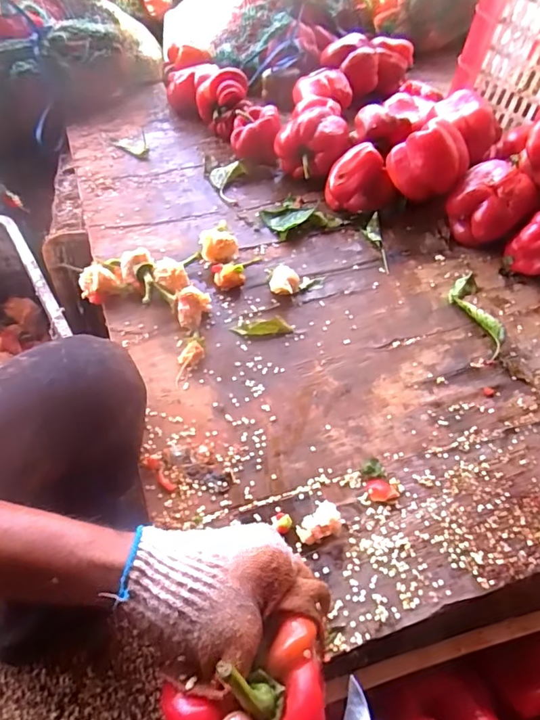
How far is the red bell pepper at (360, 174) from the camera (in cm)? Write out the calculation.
Edges: (324, 192), (396, 192)
Actual size ≈ 10.6 cm
Size in pixels = 396 - 324 = 72 px
Focal length ≈ 500 px
Depth = focal length · actual size / size in pixels = 500 · 10.6 / 72 = 73.6 cm
